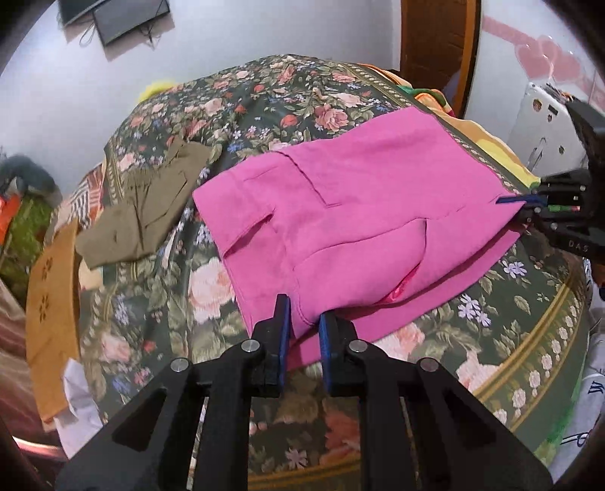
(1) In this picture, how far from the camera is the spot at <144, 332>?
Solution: 23.4 cm.
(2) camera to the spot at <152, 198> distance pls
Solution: 36.4 cm.
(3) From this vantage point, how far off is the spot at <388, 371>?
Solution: 6.4 cm.
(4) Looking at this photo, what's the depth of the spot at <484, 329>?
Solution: 10.2 cm.
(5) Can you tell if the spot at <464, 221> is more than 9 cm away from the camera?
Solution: Yes.
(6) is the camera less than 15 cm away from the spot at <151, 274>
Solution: No.
